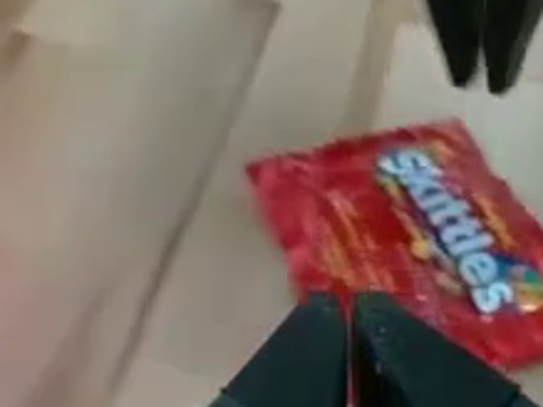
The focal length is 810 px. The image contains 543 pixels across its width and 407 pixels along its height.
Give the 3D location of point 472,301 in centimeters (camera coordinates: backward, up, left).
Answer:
(-20.7, -2.5, -5.2)

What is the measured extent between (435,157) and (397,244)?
0.118ft

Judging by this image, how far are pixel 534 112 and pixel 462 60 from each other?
0.055 m

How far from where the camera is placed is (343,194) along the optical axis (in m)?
0.229

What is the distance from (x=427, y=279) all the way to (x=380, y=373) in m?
0.130

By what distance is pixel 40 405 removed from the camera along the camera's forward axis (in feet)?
0.634

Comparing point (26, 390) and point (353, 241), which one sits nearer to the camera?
point (26, 390)

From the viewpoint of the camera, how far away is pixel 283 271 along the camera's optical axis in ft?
0.725

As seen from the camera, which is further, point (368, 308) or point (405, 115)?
point (405, 115)

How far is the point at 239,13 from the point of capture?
0.297 meters

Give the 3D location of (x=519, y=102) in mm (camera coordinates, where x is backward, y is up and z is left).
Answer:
(-269, 34, -83)

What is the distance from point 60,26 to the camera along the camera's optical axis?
289 mm

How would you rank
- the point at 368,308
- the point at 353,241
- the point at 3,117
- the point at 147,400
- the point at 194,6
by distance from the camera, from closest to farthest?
the point at 368,308 < the point at 147,400 < the point at 353,241 < the point at 3,117 < the point at 194,6

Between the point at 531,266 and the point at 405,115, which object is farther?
the point at 405,115

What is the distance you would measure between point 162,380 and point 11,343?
4.0 centimetres

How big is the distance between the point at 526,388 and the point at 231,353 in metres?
0.074

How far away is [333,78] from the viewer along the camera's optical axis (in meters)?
0.274

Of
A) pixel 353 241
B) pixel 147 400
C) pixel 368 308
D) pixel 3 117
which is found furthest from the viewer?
pixel 3 117

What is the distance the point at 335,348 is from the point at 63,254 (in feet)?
0.499

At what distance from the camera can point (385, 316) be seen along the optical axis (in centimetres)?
9.6

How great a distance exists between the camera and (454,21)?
0.216 meters

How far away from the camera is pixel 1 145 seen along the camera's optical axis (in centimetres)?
25.0

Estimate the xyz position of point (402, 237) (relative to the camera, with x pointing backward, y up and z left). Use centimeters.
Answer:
(-21.9, -0.9, -3.6)
